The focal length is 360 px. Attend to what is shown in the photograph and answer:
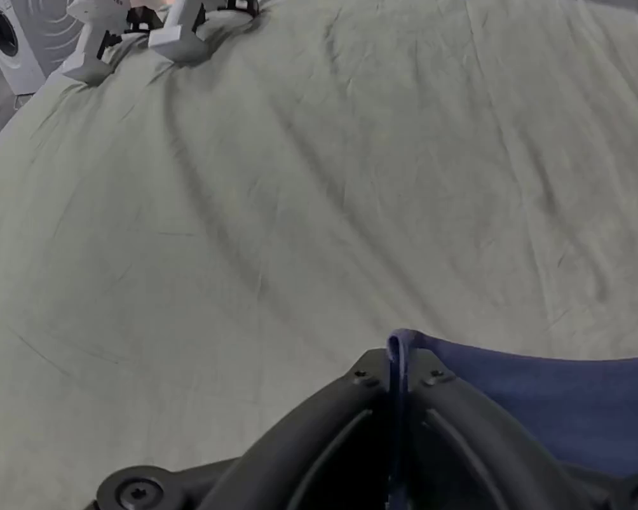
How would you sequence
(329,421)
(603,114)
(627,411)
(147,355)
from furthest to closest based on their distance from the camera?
(603,114)
(147,355)
(627,411)
(329,421)

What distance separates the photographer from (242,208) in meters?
0.309

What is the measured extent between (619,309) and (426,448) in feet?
0.733

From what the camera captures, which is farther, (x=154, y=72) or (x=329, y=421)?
(x=154, y=72)

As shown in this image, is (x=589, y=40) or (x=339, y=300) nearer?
(x=339, y=300)

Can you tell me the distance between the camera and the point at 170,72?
478 mm

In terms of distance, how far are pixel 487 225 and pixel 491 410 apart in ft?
0.707

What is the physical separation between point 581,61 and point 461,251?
38.1cm

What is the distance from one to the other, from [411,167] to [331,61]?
0.219 m

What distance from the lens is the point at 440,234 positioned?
26.2cm

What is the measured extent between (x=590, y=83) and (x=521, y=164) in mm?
211

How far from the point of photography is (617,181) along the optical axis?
0.825ft

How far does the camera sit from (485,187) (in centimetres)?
27.6

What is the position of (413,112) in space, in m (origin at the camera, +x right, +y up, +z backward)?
(0.094, 0.145, -0.339)

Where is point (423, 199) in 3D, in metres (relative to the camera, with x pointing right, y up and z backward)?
(0.084, 0.045, -0.281)

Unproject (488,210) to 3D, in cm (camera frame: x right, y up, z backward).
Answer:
(13.5, 3.4, -26.5)

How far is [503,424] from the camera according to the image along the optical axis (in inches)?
2.63

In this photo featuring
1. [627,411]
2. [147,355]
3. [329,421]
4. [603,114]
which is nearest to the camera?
[329,421]

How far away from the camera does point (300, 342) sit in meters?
0.241

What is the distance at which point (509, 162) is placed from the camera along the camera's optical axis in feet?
0.937

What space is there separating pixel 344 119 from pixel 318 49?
171 mm

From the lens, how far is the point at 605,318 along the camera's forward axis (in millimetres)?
200

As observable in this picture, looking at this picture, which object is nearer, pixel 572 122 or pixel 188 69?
pixel 572 122
